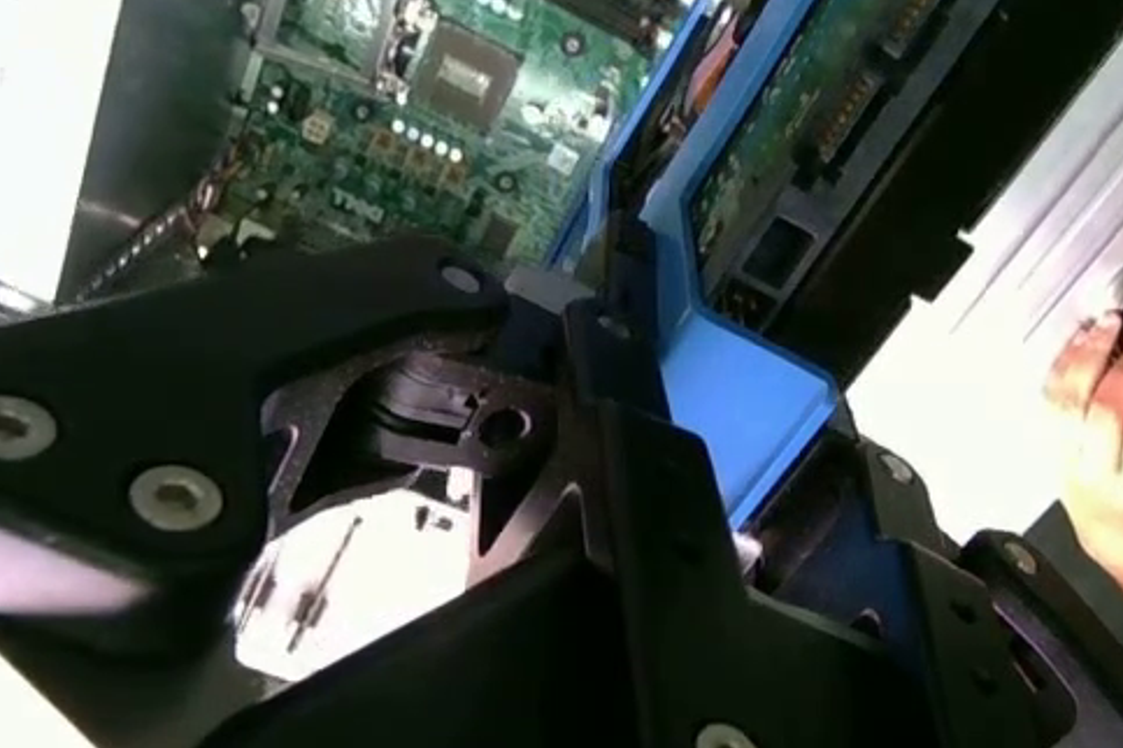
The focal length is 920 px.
The estimated width of the square chip located at 468,75 is 4.3 cm.
The square chip located at 468,75 is at a depth of 42.5 cm.
